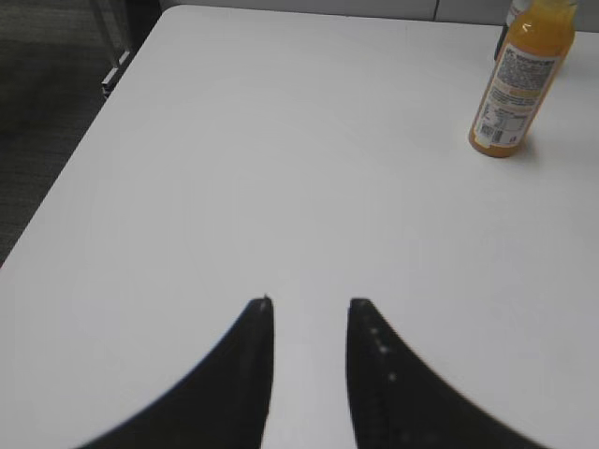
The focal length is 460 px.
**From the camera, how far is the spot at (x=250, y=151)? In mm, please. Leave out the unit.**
513

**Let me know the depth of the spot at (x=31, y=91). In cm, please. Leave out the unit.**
166.5

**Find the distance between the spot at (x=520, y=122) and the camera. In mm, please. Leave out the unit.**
453

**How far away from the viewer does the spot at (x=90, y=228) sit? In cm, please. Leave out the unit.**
44.9

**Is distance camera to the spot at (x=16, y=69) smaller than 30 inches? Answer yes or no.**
no

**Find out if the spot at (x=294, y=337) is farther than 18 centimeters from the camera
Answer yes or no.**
yes

